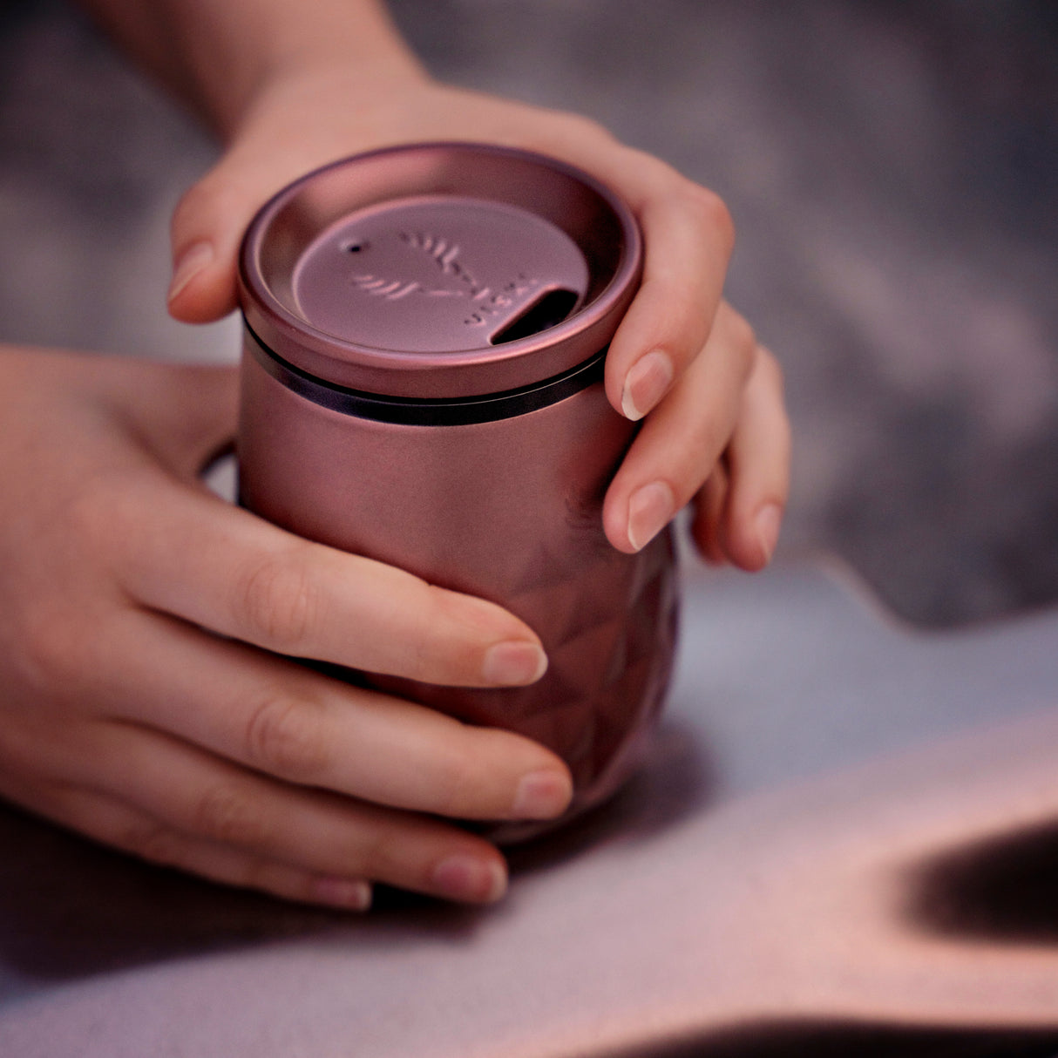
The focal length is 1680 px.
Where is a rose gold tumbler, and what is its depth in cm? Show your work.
Location: (465, 414)
Edge pixels: (355, 159), (613, 784)
Apparent span = sqrt((613 - 355)^2 + (784 - 159)^2) = 676 px
True span: about 12.2 cm
Depth = focal length * true span / apparent span = 1680 * 12.2 / 676 = 30.3 cm
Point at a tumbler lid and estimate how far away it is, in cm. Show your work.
Location: (440, 270)
Edge pixels: (240, 280), (640, 257)
Apparent span = sqrt((640 - 240)^2 + (280 - 257)^2) = 401 px
True span: about 7.4 cm
Depth = focal length * true span / apparent span = 1680 * 7.4 / 401 = 31.0 cm
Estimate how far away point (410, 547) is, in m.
0.30
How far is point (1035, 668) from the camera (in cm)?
42.5
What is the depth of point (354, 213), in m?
0.33
